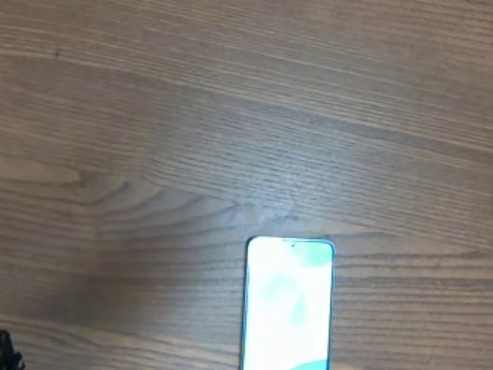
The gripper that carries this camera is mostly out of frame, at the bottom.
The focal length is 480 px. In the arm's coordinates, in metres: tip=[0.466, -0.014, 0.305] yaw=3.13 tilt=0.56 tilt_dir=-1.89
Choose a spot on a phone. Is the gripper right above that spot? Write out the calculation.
Phone: at (291, 263)
Spot straight below the gripper: (178, 258)
Error right in the picture ≈ 0.094 m
Error up in the picture ≈ -0.004 m
Picture right, in the arm's axes = (cos(yaw), sin(yaw)) = (cos(3.13), sin(3.13)) = (-1.000, 0.012)
Picture up, in the arm's axes = (-sin(yaw), cos(yaw)) = (-0.012, -1.000)
Move = error right · picture right + error up · picture up = 0.094 · (-1.000, 0.012) + (-0.004) · (-0.012, -1.000) = (-0.094, 0.005) m
Goal = tip + move = (0.466, -0.014) + (-0.094, 0.005) = (0.372, -0.009) m
Length of the move = √((-0.094)² + 0.005²) = 0.094 m
Lined up (within 0.02 m)? 0.094 ≥ 0.02, so no
